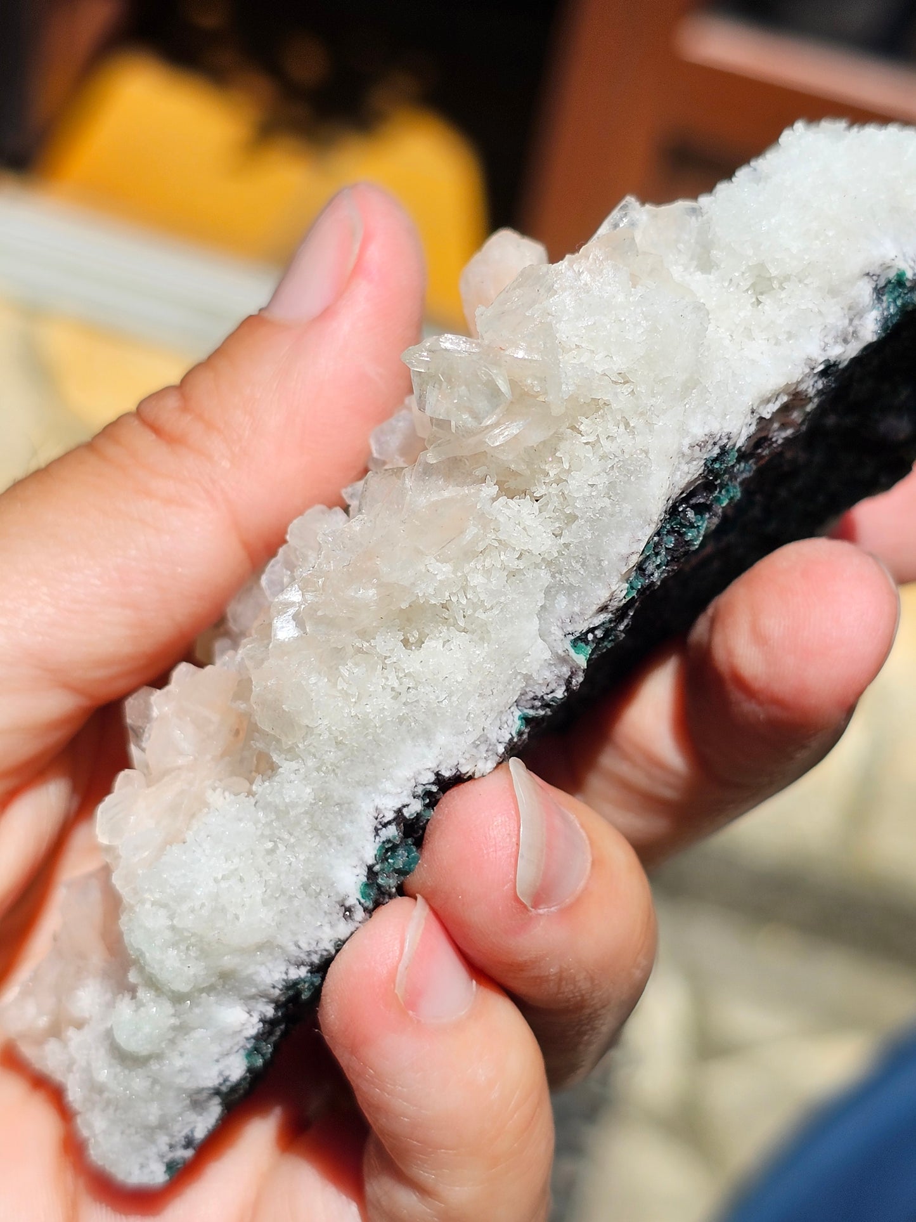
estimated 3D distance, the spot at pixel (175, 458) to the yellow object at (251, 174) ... 64 cm.
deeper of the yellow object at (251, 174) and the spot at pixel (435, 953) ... The yellow object at (251, 174).
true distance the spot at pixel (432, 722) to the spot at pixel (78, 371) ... 45 cm.
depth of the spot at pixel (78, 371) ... 68 cm.
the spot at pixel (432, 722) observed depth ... 28 cm.
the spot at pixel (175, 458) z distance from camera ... 35 cm.
